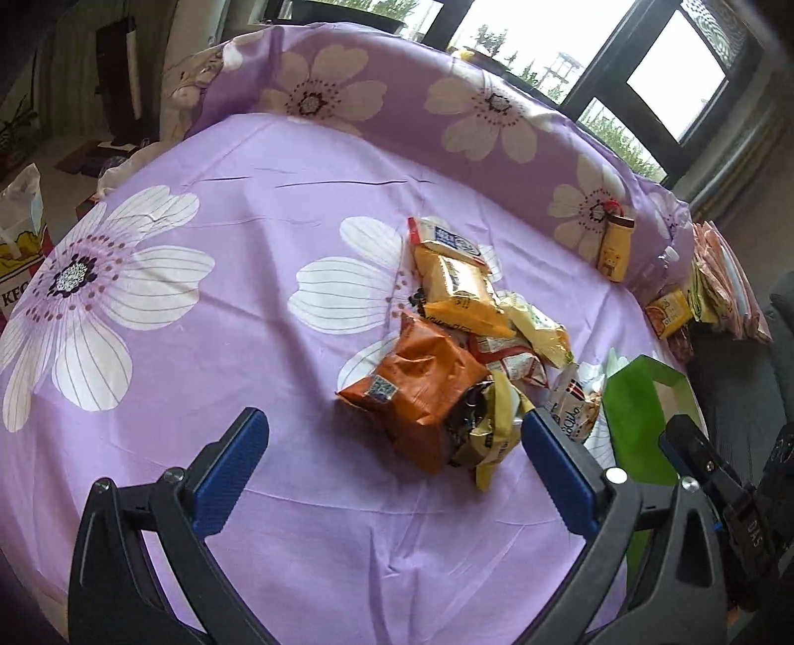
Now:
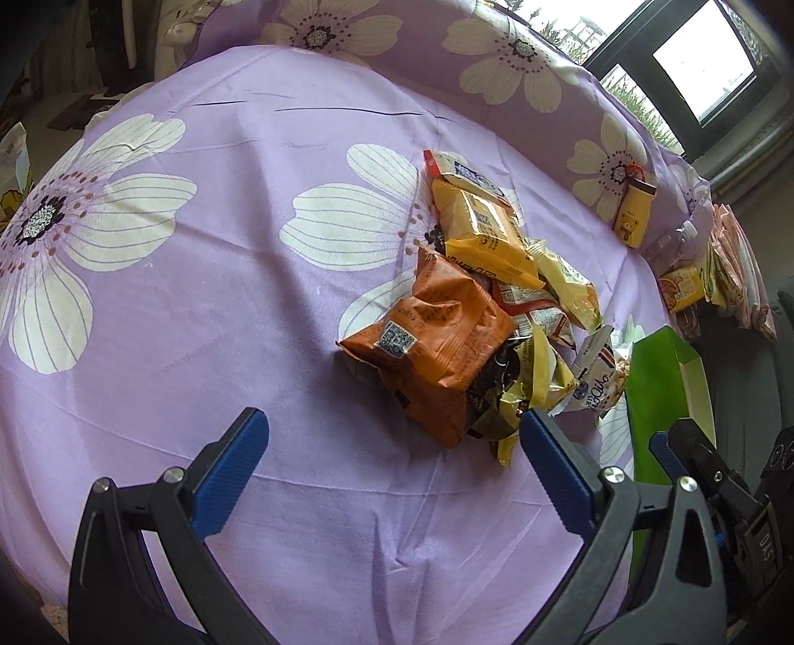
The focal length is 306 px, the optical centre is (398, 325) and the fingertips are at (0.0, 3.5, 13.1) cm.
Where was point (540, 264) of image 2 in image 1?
[510, 315]
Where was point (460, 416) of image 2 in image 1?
[438, 448]
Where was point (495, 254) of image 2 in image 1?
[468, 312]
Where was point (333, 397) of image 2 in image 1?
[334, 435]
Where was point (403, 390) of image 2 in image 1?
[390, 428]
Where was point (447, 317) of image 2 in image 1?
[424, 369]
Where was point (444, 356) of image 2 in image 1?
[421, 401]
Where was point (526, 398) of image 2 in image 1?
[492, 431]
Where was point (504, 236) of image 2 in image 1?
[476, 296]
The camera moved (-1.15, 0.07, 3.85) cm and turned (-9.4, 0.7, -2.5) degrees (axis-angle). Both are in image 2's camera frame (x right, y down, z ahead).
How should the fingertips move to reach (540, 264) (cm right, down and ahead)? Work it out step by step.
In image 1: (510, 315)
Lens distortion: too large to triangulate
Depth ~ 20.9 cm
Right of the camera ~ 10.7 cm
Down from the camera ~ -4.6 cm
From the fingertips = (right, down, depth) - fingertips = (10.7, -4.6, 20.9) - (0.0, 3.5, 13.1) = (10.7, -8.1, 7.8) cm
If I closed now, would that point be between the fingertips? no
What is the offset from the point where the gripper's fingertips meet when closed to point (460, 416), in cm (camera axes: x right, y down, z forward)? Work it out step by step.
In image 1: (438, 448)
Lens distortion: small
Without the rotation = (438, 448) rotated by (9.4, -0.7, 2.5) degrees = (428, 394)
Parallax in x = 428 - 460 = -32 px
Pixels from centre = 428 - 398 = 30 px
Depth = (focal length * move right - pixels from centre * move ahead) / parallax = (306 * (-1.15) - 30 * 3.85) / (-32) = (-351.9 - 115.5) / (-32) = -467.4 / (-32) = 14.6 cm
Right of the camera ~ 3.1 cm
Down from the camera ~ 4.5 cm
From the fingertips = (right, down, depth) - fingertips = (3.1, 4.5, 14.6) - (0.0, 3.5, 13.1) = (3.1, 1.0, 1.5) cm
If I closed now, would that point be between the fingertips? maybe
